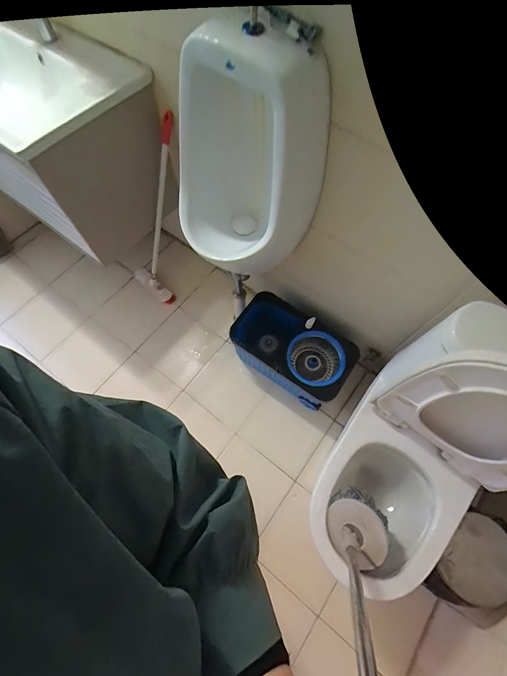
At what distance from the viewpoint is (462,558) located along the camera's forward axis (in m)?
0.817

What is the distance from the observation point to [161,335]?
146.2cm

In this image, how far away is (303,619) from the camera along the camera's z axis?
3.449 ft

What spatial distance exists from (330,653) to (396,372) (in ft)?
3.103

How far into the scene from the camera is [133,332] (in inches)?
57.69

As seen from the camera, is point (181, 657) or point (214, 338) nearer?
point (181, 657)

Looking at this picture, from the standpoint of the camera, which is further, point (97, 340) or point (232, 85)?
point (97, 340)

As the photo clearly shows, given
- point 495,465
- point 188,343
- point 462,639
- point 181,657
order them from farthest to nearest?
1. point 188,343
2. point 462,639
3. point 495,465
4. point 181,657

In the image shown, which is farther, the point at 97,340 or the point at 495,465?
the point at 97,340

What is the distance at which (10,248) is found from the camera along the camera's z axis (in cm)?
147.5

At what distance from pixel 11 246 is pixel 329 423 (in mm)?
1703

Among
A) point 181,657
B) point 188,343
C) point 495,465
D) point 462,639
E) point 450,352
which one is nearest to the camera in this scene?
point 181,657

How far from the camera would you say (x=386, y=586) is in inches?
30.11

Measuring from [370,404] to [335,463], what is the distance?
0.667ft

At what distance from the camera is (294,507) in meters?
1.168

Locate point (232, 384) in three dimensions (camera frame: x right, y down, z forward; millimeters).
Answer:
(-95, 205, 1353)

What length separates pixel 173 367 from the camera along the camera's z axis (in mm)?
1367

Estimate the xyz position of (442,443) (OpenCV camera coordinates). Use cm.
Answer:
(51.5, 28.6, 82.9)

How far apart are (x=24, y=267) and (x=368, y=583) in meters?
1.874

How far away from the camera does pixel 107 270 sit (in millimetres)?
1423

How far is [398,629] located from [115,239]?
177.9 cm

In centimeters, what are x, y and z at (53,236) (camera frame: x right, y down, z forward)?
(-96.4, -48.7, 146.7)

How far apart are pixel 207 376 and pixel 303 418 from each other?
460 mm
